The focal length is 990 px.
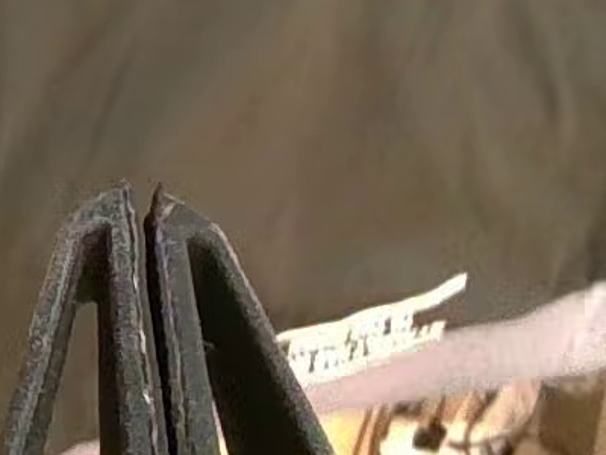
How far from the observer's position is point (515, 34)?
44.3cm

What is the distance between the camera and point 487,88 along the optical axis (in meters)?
0.437

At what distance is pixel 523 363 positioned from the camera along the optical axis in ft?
1.880

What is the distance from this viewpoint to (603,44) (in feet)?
1.597

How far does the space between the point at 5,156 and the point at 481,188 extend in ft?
0.782

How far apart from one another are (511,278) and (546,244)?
2.7 cm

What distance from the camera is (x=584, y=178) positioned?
1.653 ft

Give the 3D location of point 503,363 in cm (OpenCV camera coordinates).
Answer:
(10.1, 7.2, 55.8)

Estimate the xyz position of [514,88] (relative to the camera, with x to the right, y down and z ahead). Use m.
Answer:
(0.084, -0.058, 0.450)

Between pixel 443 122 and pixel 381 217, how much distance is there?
1.87 inches

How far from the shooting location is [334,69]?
14.53 inches

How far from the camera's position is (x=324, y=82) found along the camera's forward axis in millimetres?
368

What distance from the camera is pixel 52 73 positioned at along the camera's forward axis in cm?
28.4

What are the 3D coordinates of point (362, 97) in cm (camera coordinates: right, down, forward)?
(2.0, -4.8, 38.6)

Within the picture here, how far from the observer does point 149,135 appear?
0.314 metres
